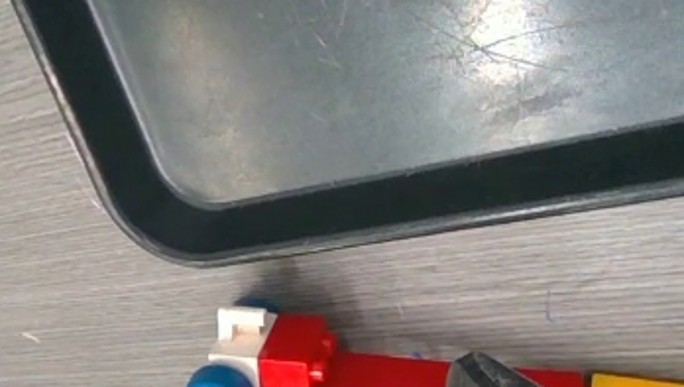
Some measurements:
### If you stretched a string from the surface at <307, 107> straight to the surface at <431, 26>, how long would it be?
About 53 mm

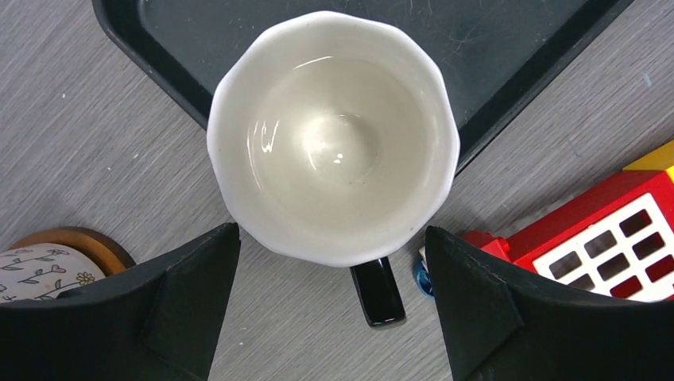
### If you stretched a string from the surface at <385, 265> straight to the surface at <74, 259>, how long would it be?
About 203 mm

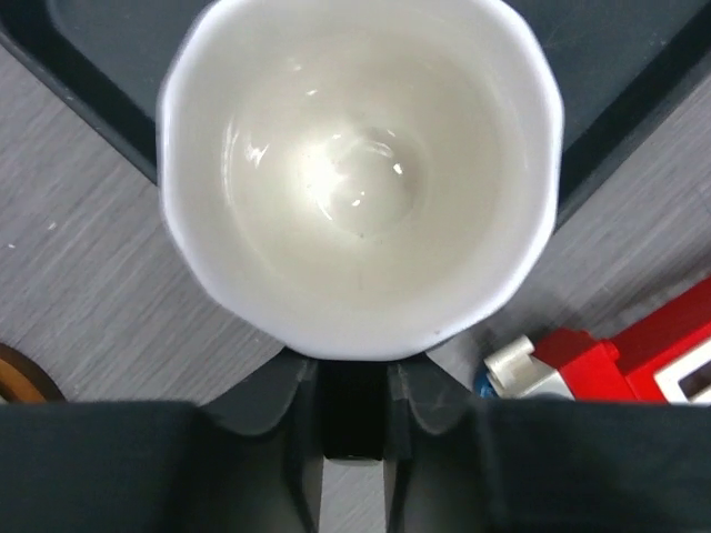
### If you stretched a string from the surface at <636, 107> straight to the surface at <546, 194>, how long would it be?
About 125 mm

